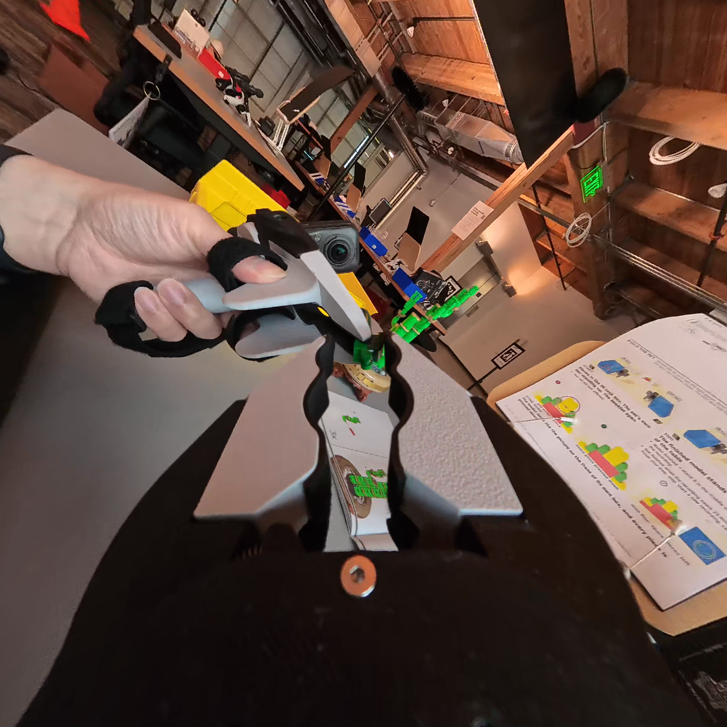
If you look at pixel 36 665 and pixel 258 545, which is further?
pixel 36 665

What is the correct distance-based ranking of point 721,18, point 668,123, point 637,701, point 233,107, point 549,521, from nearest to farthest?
point 637,701 → point 549,521 → point 233,107 → point 721,18 → point 668,123

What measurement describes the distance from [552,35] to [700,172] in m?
2.06

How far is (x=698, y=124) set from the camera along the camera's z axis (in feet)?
8.02

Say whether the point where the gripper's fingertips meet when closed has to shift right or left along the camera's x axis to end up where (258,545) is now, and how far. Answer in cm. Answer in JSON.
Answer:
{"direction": "left", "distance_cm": 2.1}

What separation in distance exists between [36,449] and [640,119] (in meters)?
4.36

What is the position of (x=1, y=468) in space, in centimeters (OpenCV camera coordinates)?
(-17.5, 5.1, 14.7)

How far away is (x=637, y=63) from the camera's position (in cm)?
273.0

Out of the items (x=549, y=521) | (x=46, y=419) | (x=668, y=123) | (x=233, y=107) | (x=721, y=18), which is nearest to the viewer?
(x=549, y=521)

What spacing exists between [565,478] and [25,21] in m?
4.75

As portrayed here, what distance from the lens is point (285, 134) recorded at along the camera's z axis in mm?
1820

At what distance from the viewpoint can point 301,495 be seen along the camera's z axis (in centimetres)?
6.9

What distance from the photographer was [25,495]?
147mm

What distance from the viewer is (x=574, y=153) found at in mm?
3320

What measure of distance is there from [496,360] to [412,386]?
365.8 centimetres

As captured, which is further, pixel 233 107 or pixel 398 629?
pixel 233 107

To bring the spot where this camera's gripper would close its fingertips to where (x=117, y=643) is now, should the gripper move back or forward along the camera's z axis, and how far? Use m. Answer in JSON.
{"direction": "back", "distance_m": 0.107}

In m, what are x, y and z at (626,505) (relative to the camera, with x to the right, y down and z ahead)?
(0.326, 0.177, 0.379)

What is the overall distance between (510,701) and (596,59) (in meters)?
4.26

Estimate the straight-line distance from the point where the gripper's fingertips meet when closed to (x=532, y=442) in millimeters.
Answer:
409

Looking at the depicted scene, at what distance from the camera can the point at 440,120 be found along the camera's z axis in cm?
483.3

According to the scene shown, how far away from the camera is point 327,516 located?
0.897 ft

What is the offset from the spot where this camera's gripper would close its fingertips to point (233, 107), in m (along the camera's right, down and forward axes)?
(-0.650, -1.275, 1.380)

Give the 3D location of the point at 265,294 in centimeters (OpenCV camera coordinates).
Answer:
(-5.0, -3.6, 15.7)

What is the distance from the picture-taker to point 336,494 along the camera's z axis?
0.30 m

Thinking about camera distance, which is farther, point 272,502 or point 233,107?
point 233,107

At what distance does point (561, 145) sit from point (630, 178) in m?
1.46
